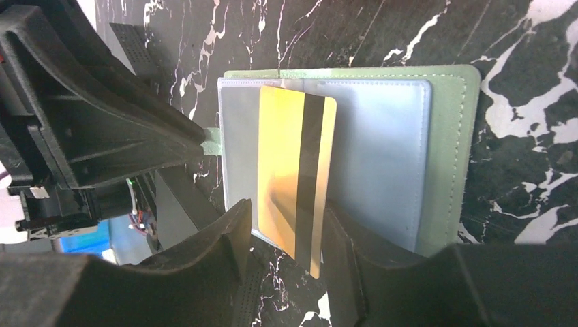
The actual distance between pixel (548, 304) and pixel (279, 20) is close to 6 inches.
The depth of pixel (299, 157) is 5 inches.
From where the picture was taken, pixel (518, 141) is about 4 inches away.
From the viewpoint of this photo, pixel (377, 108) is 5 inches away.
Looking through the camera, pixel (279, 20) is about 6 inches away.
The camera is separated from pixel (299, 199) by 6 inches.
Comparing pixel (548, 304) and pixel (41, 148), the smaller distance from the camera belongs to pixel (548, 304).
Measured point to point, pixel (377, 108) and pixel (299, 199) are 2 inches apart.
